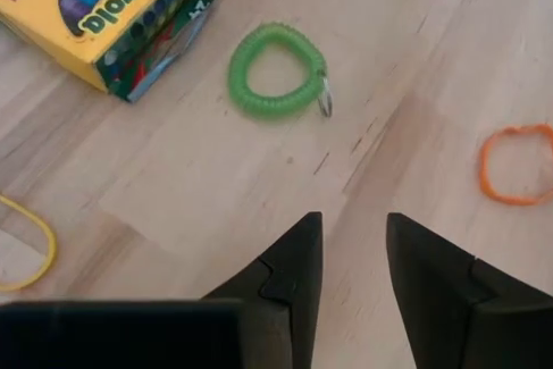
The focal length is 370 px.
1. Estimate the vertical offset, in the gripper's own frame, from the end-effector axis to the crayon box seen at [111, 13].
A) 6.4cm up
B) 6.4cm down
A
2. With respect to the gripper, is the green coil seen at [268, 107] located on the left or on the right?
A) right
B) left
B
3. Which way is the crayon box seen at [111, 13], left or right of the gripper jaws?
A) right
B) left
B
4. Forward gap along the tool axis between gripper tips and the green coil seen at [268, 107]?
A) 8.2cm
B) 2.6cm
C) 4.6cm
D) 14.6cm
A
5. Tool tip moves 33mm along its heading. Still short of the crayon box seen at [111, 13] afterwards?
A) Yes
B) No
A
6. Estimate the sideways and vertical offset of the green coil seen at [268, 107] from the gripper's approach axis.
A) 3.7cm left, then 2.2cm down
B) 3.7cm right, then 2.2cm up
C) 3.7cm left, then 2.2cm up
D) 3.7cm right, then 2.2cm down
C
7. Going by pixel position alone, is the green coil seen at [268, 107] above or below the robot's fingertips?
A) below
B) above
B
